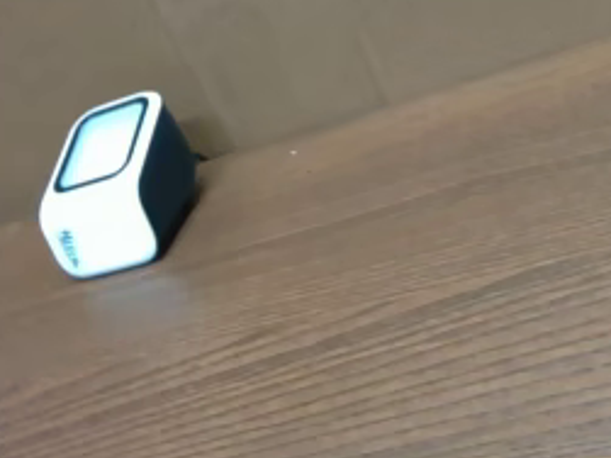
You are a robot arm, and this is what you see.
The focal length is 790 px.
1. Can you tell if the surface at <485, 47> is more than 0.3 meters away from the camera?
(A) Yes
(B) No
A
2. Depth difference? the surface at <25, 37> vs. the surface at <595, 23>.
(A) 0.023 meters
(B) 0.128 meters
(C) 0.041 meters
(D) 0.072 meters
B
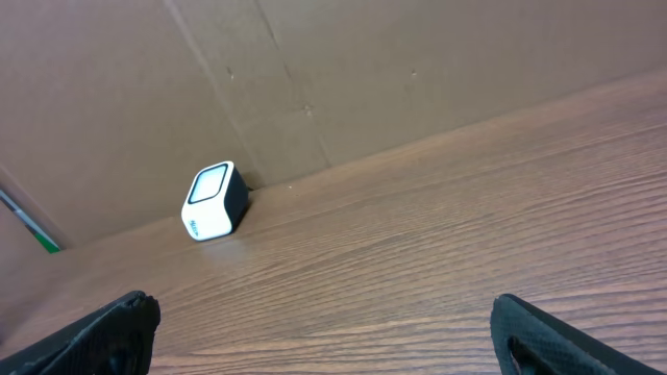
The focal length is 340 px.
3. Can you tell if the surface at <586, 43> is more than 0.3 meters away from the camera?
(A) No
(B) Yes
B
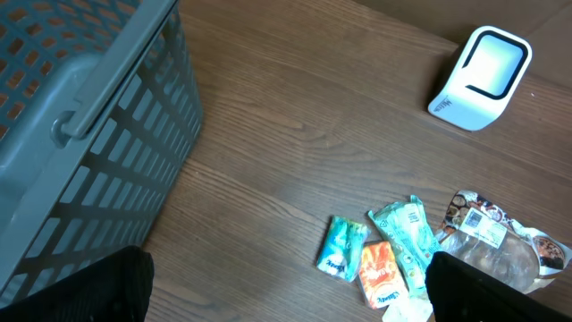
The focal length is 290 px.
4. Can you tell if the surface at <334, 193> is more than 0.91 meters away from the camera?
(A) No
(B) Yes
A
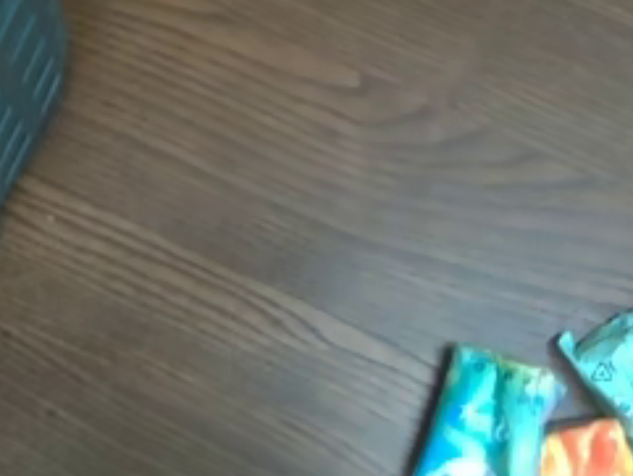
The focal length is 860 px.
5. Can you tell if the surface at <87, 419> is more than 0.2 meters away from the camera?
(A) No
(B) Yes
B
